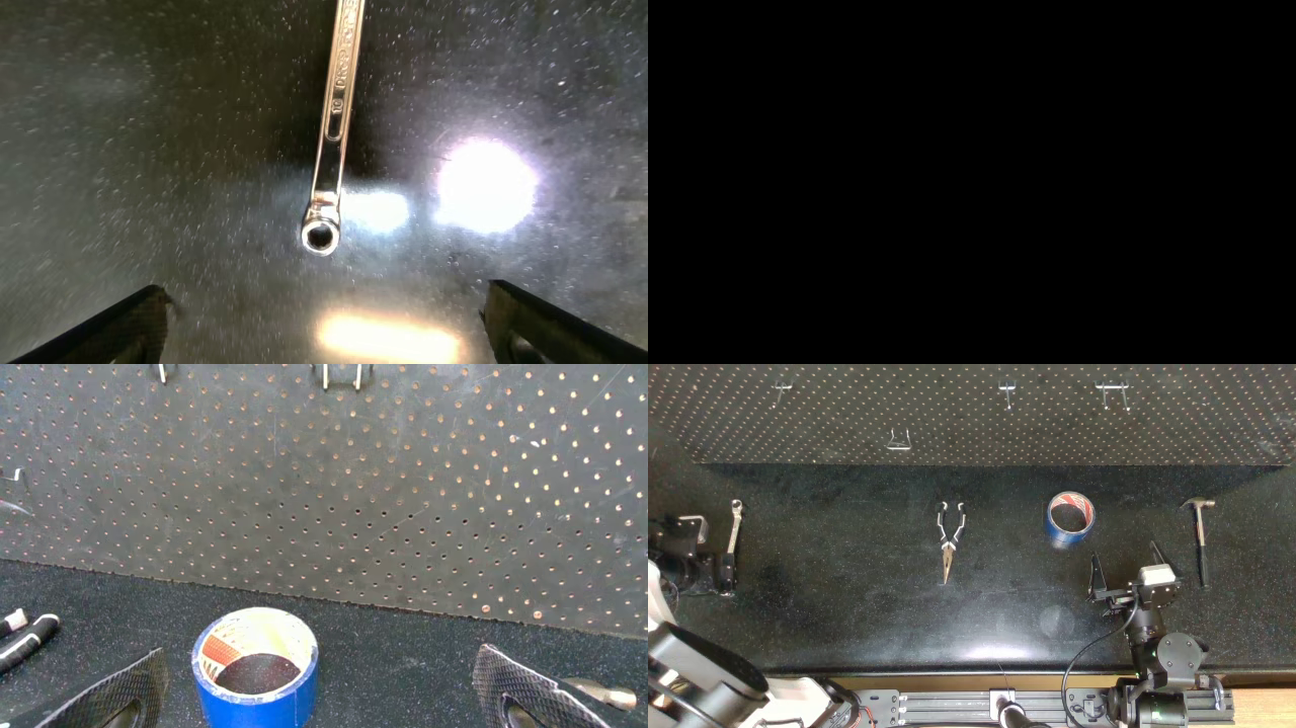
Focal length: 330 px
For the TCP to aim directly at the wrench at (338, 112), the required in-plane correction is 0.004 metres right and 0.037 metres up.
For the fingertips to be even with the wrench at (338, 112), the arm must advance 0.079 metres.
